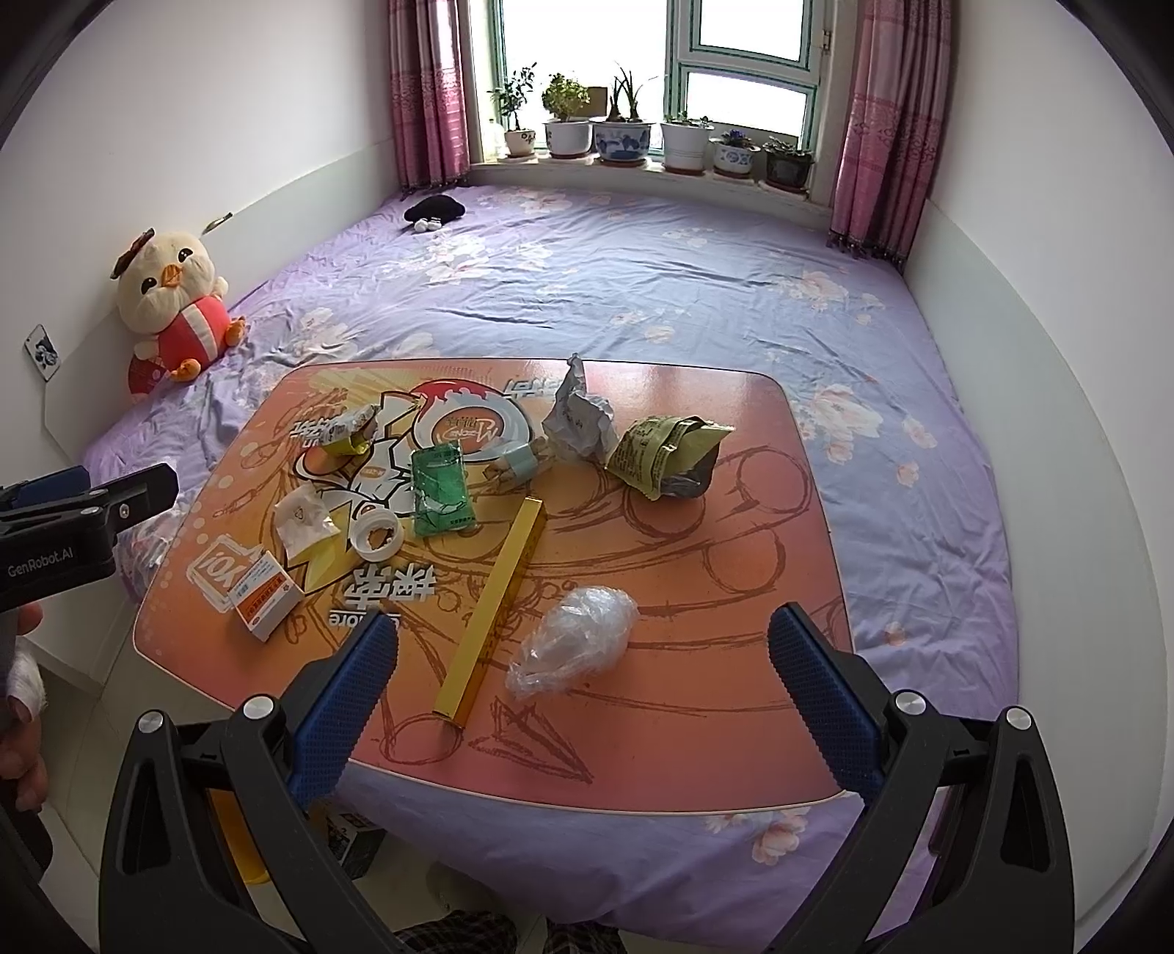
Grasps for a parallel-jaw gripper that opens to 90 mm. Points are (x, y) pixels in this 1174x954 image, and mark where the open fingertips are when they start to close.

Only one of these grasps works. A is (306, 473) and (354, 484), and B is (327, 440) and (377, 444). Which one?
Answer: B

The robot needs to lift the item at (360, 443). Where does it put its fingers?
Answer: [[316, 456], [392, 425]]

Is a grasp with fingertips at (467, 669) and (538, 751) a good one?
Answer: No

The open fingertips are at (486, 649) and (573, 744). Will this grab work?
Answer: No

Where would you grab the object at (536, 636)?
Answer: [[540, 612], [612, 691]]

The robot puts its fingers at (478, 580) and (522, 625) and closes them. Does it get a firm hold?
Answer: Yes

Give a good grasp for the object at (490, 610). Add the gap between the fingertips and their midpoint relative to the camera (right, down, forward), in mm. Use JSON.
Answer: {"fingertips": [[469, 600], [523, 616]], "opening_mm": 37, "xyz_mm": [-56, 76, 266]}

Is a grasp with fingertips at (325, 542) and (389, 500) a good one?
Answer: No

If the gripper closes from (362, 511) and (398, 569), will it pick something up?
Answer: Yes

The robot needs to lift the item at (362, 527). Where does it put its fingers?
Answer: [[346, 561], [412, 516]]

